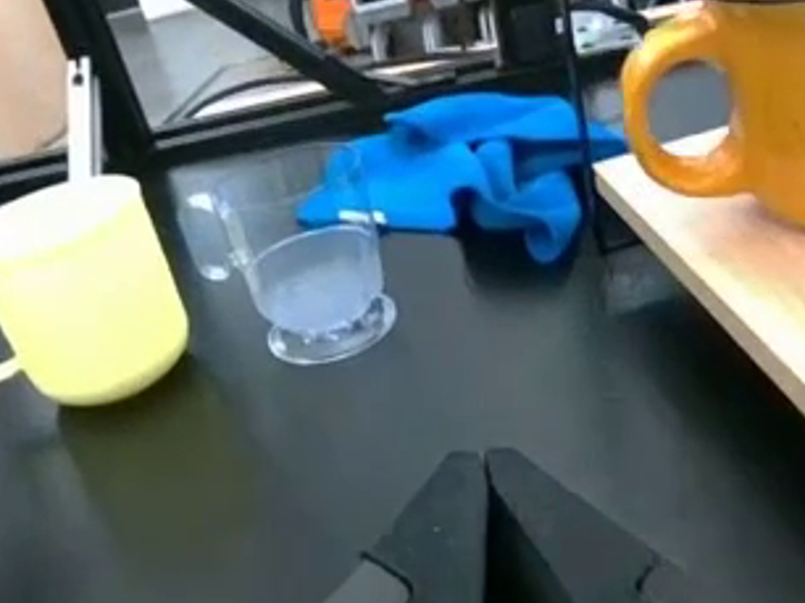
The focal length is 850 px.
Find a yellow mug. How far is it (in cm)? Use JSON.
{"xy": [61, 254], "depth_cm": 37.2}
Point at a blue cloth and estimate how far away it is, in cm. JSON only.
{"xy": [477, 151], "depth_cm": 52.9}
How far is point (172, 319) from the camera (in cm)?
42.5
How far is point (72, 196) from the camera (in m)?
0.420
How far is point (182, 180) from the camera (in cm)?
71.4
